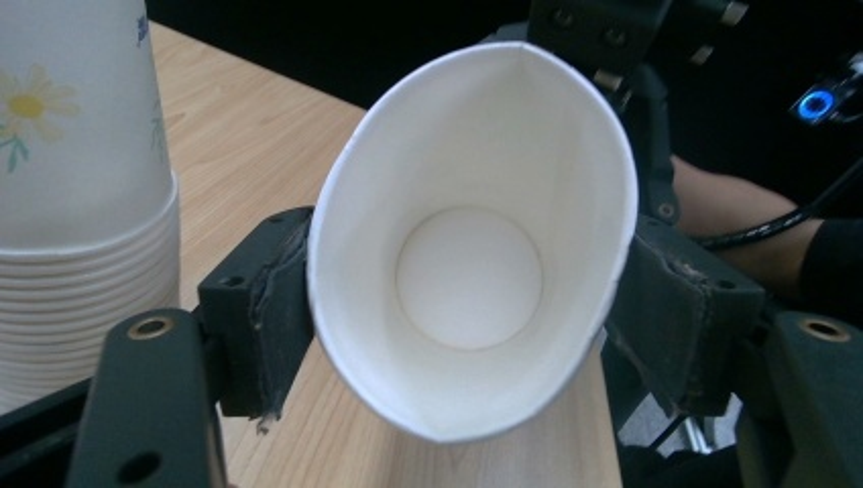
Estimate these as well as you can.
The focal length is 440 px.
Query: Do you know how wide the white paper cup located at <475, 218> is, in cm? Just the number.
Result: 6.3
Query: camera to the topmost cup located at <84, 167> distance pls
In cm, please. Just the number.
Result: 12.0
